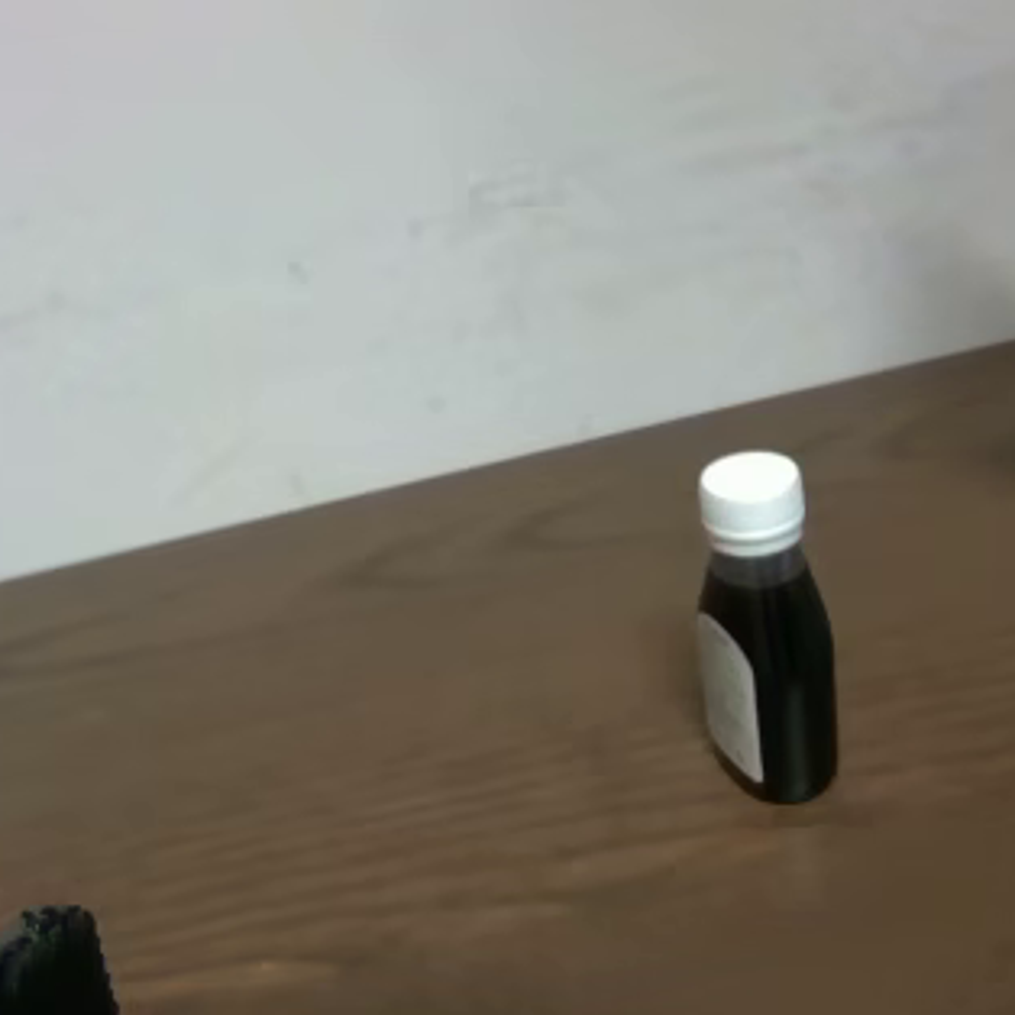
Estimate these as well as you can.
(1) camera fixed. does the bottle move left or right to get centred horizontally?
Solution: Left
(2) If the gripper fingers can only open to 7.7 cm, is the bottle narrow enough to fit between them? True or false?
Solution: True
